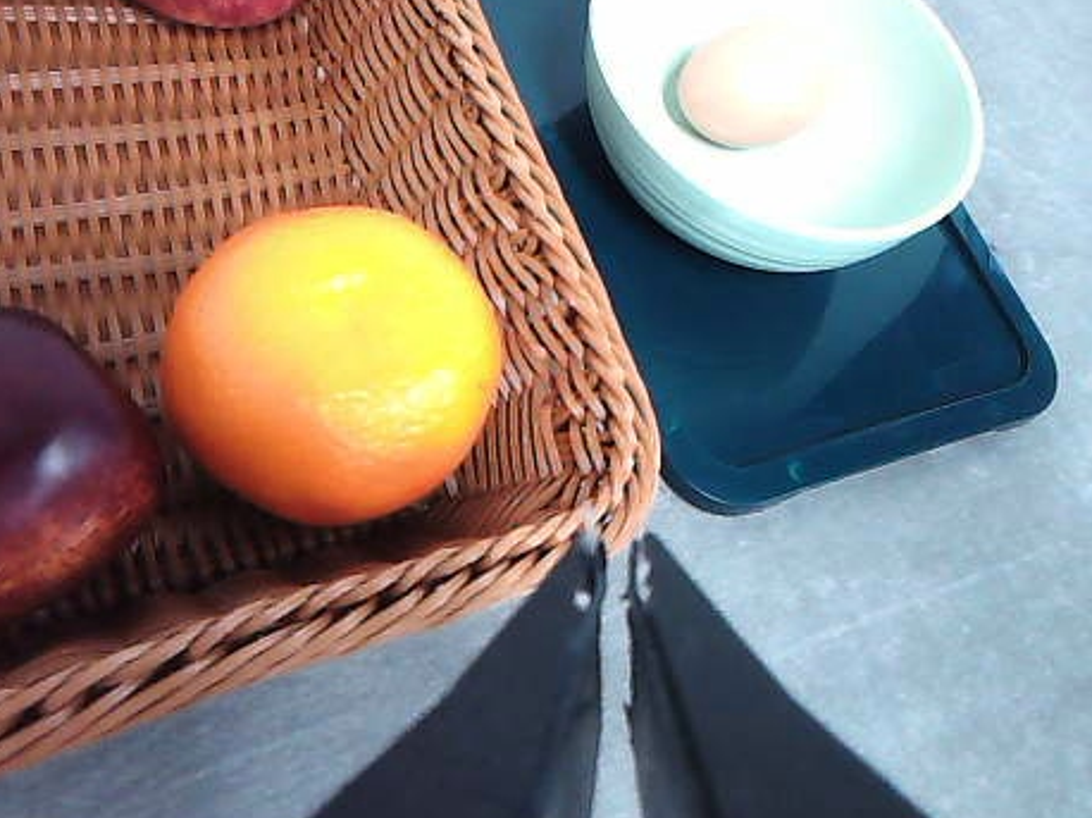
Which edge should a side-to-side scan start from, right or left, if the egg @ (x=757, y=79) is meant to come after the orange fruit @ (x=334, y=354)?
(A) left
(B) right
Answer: A
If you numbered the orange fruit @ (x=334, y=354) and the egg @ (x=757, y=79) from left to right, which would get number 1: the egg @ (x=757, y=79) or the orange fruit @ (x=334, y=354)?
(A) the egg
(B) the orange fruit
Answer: B
